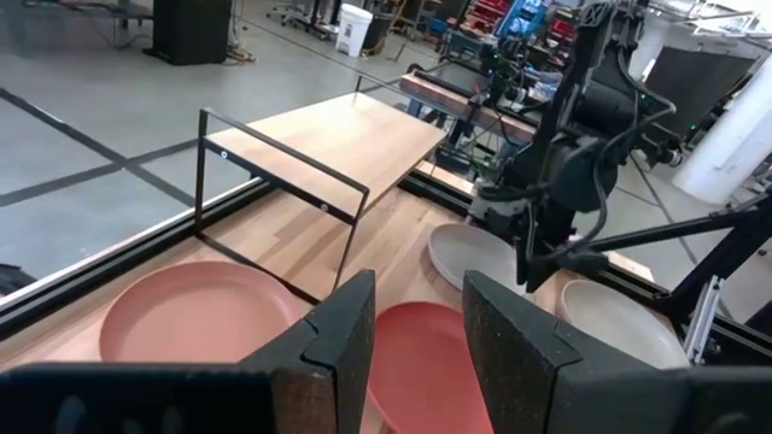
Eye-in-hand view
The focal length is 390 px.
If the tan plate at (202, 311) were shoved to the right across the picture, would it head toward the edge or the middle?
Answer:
The middle
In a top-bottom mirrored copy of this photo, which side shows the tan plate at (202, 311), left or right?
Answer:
Left
